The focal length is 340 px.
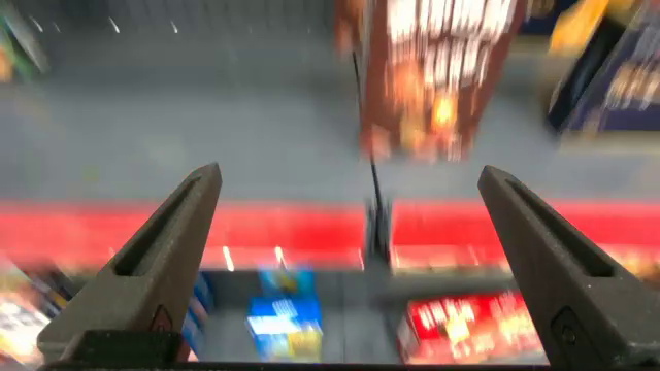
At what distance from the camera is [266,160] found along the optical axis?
27.6 centimetres

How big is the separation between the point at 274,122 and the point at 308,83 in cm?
7.2

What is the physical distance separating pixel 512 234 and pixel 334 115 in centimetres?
23.4

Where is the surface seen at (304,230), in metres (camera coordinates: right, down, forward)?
(-0.017, 0.034, 0.251)

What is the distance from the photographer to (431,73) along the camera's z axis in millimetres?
220

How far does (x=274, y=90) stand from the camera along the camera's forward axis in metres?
0.346

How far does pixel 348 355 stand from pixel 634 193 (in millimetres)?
460

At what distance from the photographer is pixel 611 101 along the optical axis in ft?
0.873

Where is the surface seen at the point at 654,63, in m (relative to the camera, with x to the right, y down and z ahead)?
(0.236, -0.088, 0.243)

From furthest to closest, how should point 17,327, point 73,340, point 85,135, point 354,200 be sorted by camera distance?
1. point 17,327
2. point 85,135
3. point 354,200
4. point 73,340

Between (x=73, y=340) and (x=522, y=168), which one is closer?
(x=73, y=340)

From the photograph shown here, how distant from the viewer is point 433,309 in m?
0.514

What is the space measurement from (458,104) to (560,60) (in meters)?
0.257

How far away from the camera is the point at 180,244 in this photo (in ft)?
0.295

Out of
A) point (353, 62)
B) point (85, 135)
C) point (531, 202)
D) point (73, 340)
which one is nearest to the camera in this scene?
point (73, 340)

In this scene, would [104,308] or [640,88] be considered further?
[640,88]

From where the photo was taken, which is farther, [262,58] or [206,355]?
[206,355]

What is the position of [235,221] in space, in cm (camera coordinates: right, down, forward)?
(-6.7, 2.6, 24.5)

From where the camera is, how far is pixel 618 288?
0.073m

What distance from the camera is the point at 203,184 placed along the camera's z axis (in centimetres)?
10.9

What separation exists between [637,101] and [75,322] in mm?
368

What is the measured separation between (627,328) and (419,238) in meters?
0.193

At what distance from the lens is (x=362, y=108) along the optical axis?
9.67 inches
